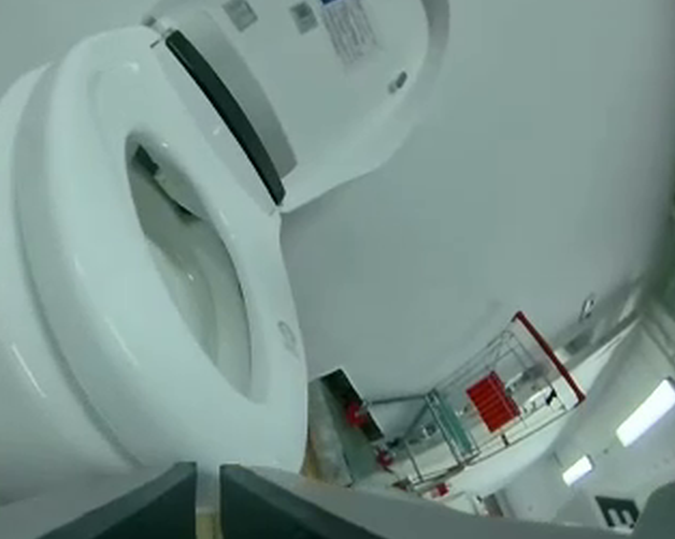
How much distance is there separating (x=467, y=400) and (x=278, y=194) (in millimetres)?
1377

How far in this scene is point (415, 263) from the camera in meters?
1.046

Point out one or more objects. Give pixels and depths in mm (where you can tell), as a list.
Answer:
- seat (89, 245)
- lid (332, 31): 515 mm

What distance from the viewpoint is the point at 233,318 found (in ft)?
1.096

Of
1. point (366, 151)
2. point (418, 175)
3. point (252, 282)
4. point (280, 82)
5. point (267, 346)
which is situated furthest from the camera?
point (418, 175)

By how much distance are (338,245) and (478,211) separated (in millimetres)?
451

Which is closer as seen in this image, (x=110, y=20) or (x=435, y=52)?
(x=110, y=20)

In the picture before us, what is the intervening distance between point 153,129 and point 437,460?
1901 millimetres

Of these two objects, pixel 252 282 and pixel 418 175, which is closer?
pixel 252 282

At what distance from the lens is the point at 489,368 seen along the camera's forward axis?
1.523 metres

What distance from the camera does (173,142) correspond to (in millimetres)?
325

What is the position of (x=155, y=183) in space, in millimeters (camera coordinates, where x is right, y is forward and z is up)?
(-230, 378, 121)

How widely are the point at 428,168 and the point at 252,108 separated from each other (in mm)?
517

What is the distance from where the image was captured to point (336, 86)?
0.567 metres

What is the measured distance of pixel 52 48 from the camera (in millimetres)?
381

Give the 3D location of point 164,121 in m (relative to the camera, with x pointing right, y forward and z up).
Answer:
(-0.178, 0.311, 0.172)

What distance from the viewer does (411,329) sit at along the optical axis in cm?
124.1

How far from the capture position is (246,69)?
46.0cm
